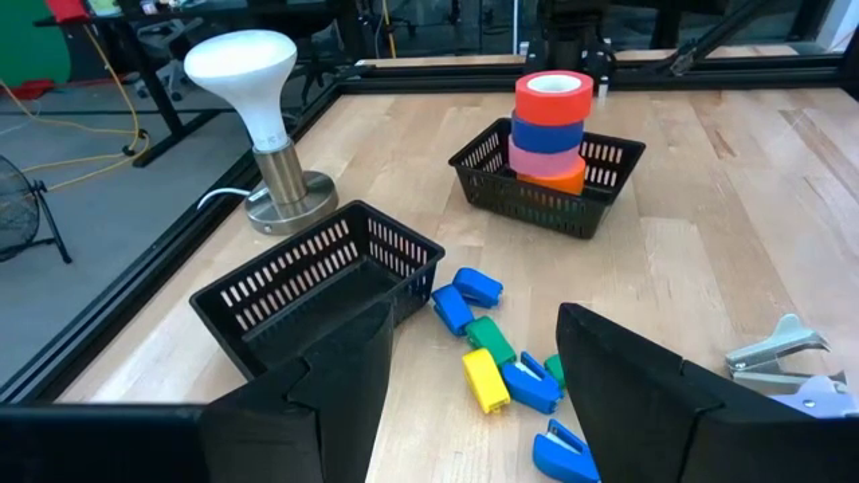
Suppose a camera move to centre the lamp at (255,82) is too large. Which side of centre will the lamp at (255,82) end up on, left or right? right
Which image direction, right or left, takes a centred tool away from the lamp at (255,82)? right
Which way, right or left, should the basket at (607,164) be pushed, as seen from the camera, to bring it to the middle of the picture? left
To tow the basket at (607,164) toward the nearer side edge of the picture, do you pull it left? no
